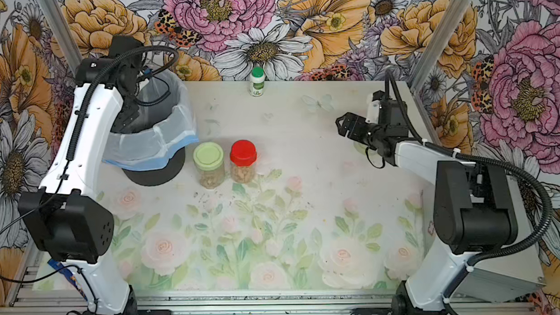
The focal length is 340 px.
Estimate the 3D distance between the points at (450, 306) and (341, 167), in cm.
46.0
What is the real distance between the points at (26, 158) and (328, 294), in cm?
84.9
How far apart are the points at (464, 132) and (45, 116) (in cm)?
123.7
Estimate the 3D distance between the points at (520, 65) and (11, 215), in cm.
129.0
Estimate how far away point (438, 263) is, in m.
0.577
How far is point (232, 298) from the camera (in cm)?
81.5
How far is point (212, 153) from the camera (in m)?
0.897
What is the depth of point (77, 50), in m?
1.148
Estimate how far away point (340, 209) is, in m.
0.940
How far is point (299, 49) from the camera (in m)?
1.161
